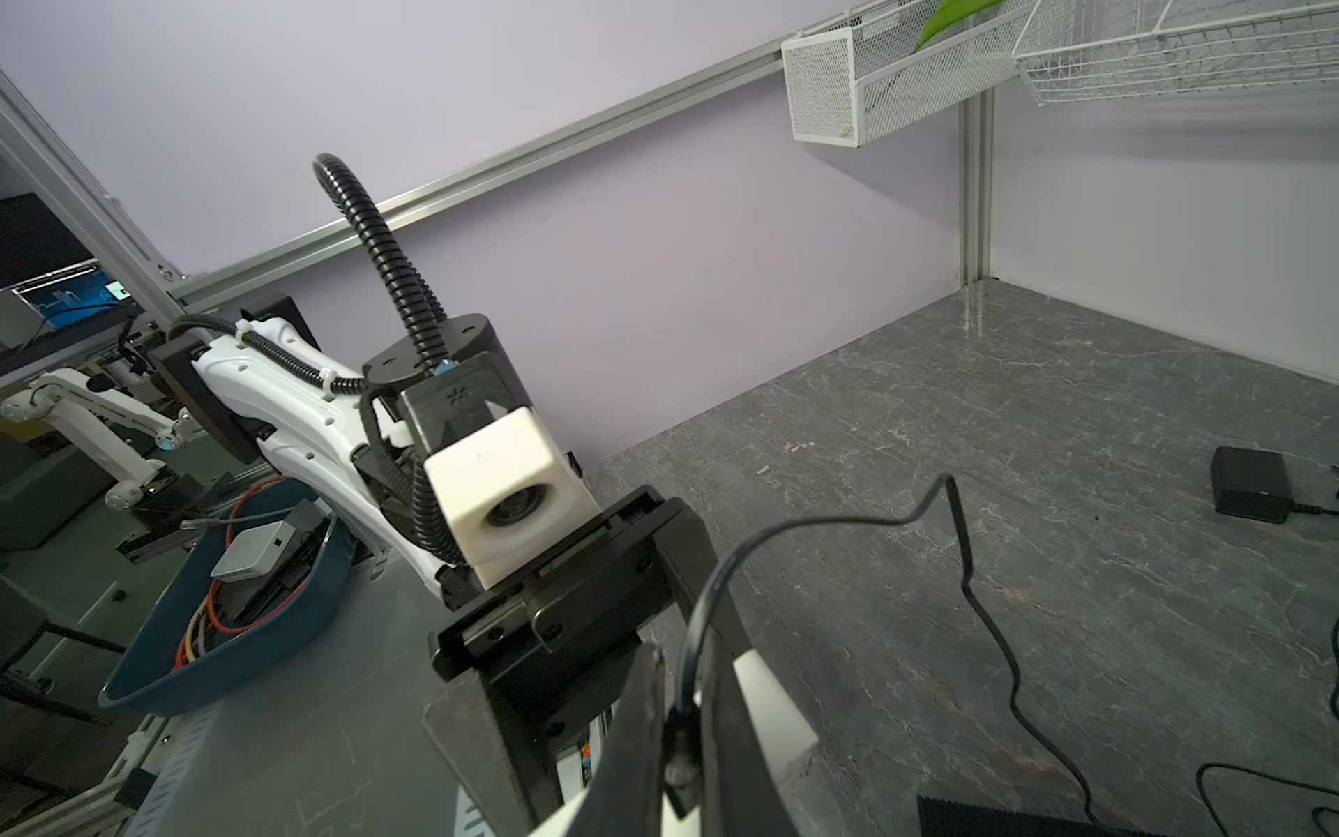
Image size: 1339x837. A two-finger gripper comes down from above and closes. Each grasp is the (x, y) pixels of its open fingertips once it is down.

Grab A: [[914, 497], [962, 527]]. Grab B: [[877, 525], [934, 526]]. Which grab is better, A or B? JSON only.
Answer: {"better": "A", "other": "finger_hits_object"}

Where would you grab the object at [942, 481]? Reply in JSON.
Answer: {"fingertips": [[901, 504], [908, 548]]}

